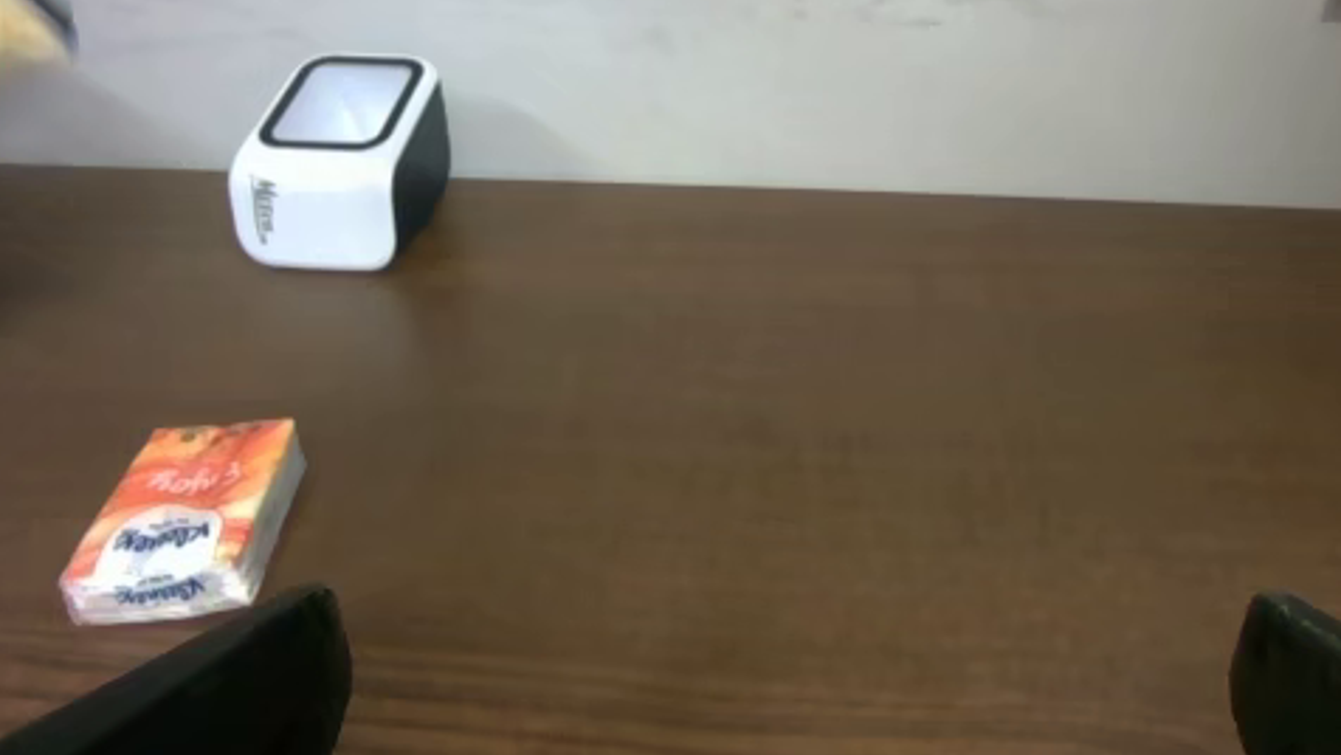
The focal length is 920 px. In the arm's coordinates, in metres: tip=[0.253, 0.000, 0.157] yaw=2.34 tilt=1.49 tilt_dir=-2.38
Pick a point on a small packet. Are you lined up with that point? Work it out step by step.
Small packet: pixel (170, 556)
Spot straight below the gripper: below the image
Error right in the image ≈ -0.191 m
Error up in the image ≈ 0.142 m
Image right, in the arm's axes = (cos(yaw), sin(yaw)) = (cos(2.34), sin(2.34)) = (-0.696, 0.718)
Image up, in the arm's axes = (-sin(yaw), cos(yaw)) = (-0.718, -0.696)
Move = error right × image right + error up × image up = -0.191 × (-0.696, 0.718) + 0.142 × (-0.718, -0.696) = (0.031, -0.236) m
Goal = tip + move = (0.253, 0.000) + (0.031, -0.236) = (0.284, -0.236) m
Distance to move = √(0.031² + (-0.236)²) = 0.238 m
Lined up (within 0.02 m)? 0.238 ≥ 0.02, so no
